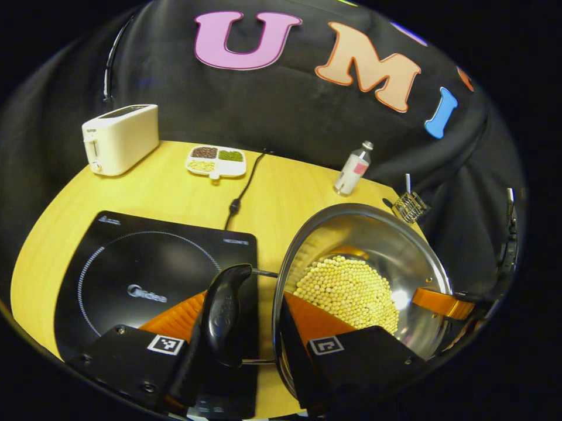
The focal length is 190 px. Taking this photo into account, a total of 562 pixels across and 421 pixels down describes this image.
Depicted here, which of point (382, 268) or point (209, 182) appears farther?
point (209, 182)

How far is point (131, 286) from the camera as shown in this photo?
0.497 ft

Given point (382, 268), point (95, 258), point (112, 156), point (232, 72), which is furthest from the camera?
point (232, 72)

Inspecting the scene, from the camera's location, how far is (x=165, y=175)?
1.243ft

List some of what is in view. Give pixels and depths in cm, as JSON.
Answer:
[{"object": "divided snack dish", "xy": [216, 161], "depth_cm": 45.5}, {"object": "white toaster", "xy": [120, 138], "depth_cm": 26.8}, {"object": "small bottle", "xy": [352, 168], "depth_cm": 47.7}, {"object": "black cooktop", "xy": [137, 280], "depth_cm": 16.1}, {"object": "wooden table", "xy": [166, 193], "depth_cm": 34.0}]

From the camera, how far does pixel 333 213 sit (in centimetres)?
18.7

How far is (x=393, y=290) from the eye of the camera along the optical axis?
0.225 m

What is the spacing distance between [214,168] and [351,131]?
451mm

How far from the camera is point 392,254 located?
23.7 centimetres

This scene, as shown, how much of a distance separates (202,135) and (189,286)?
563 millimetres

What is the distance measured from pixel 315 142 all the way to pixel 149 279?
606 mm

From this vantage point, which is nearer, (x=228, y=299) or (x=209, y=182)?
(x=228, y=299)

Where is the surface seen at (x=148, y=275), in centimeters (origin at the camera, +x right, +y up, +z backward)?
(-15.7, -9.2, -17.2)

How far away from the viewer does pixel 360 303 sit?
0.194 meters

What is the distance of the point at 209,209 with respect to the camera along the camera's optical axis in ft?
1.136

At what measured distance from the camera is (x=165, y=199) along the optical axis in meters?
0.328

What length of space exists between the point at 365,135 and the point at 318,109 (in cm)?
19.0

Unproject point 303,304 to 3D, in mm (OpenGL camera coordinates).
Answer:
(19, -76, -119)
